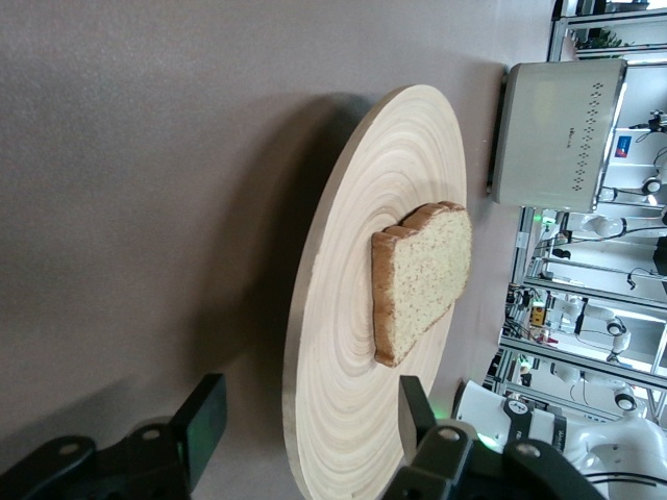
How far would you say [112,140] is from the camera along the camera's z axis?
13.2cm

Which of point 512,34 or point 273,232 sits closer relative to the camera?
point 273,232

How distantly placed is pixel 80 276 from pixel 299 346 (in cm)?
8.3

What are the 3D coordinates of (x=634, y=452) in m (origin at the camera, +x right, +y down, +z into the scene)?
(0.553, 0.369, 0.747)

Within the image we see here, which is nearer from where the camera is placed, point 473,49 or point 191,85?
point 191,85

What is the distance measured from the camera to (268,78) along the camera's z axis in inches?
7.55

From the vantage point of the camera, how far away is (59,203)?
0.12 m

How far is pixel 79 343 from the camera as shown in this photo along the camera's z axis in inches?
5.28

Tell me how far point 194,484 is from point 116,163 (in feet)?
0.35

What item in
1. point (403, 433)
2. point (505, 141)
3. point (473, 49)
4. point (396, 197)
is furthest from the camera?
point (505, 141)

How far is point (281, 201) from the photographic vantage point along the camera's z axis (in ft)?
0.71

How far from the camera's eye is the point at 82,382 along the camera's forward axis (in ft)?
0.45

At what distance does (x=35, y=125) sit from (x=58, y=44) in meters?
0.02

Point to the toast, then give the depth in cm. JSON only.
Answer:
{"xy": [422, 275], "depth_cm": 33.9}

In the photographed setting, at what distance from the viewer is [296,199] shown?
0.23 metres

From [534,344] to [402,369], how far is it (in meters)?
1.32

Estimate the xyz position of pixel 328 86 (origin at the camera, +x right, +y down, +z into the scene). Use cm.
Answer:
(-0.5, -9.9, 23.7)

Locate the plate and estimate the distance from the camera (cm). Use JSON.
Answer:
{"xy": [396, 156], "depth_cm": 28.3}

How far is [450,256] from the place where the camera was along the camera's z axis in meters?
0.37
